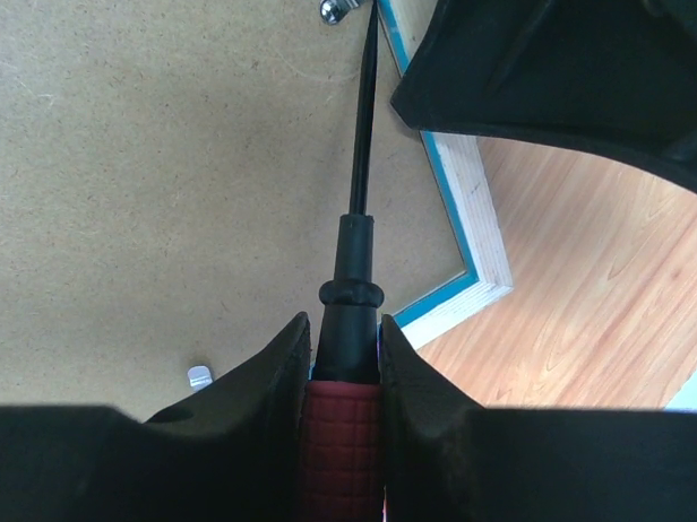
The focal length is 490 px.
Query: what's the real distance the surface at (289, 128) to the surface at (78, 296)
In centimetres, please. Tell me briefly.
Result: Best guess: 8 cm.
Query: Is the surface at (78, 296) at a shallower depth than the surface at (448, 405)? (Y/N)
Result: N
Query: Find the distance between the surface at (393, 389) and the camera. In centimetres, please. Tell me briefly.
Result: Roughly 9 cm.
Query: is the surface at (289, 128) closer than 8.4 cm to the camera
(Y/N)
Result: N
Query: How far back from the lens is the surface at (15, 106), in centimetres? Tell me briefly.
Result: Roughly 12 cm from the viewpoint.
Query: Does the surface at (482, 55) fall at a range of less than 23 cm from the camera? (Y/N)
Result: Y
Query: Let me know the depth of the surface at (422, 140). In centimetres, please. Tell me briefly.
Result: 17 cm from the camera.
